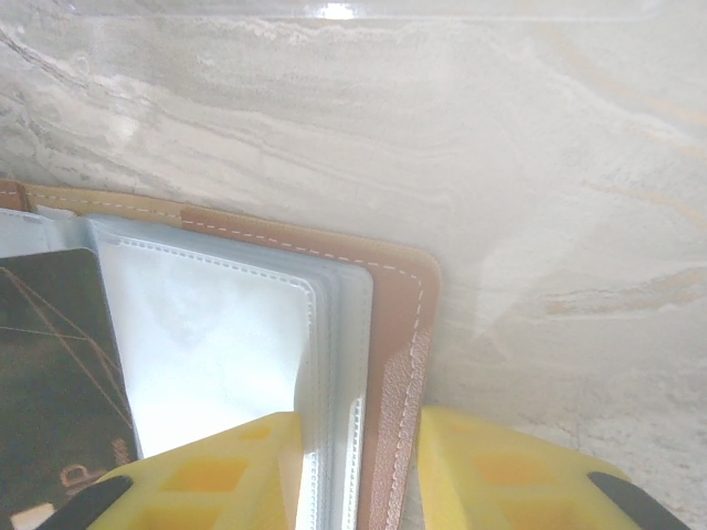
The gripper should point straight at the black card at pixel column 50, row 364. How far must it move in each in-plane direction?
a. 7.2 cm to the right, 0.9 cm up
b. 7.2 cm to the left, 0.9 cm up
b
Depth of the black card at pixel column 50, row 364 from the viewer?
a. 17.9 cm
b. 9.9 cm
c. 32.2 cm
b
